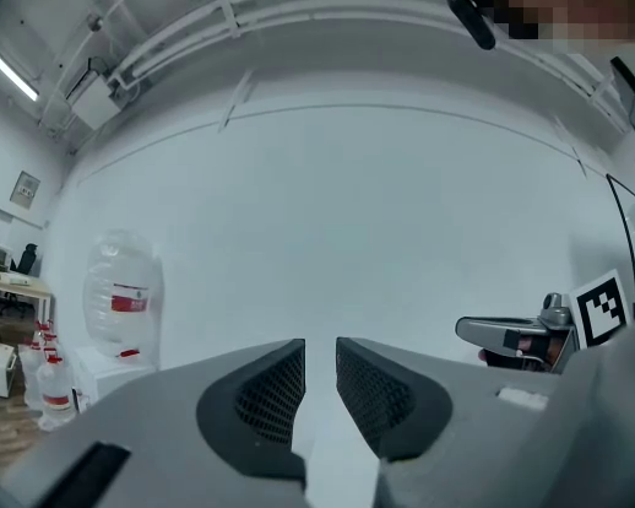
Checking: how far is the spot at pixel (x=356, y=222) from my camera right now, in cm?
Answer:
63.7 cm
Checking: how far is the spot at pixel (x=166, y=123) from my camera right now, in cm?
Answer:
110.2 cm
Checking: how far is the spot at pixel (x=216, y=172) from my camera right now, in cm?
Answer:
80.8 cm
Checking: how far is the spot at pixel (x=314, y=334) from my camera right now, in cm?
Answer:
56.4 cm
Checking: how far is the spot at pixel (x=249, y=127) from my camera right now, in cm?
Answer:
86.6 cm
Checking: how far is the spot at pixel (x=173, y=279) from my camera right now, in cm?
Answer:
69.7 cm
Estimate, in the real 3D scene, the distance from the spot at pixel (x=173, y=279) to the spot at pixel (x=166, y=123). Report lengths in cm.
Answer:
143.2 cm
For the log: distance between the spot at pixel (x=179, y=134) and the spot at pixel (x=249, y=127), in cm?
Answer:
63.4 cm
